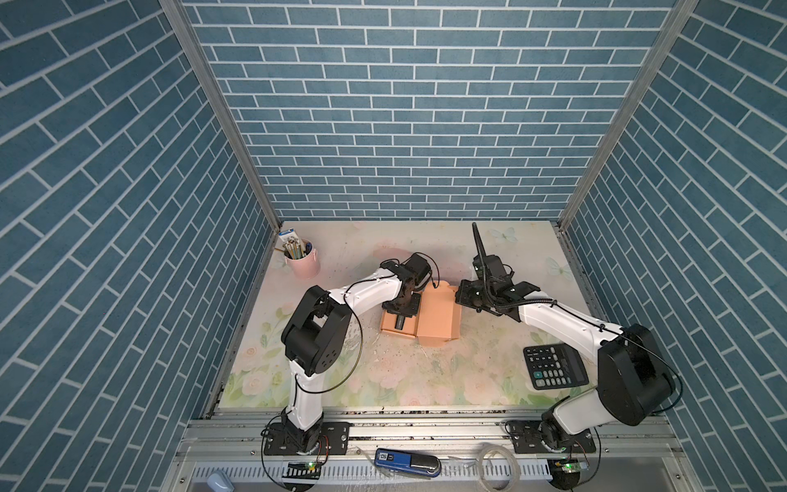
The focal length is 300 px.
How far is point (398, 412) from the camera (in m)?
0.820
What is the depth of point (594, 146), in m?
1.015
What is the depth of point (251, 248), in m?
1.101
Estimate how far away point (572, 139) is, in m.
0.995
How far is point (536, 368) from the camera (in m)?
0.855
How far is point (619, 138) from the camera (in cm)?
95.7
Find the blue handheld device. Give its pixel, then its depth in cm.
(387, 459), 69.2 cm
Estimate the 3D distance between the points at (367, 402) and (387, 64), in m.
0.913
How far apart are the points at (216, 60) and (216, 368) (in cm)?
86.7
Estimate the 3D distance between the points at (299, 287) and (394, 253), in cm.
36.1
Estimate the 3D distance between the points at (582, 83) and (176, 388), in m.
1.337
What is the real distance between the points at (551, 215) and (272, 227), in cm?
115.7
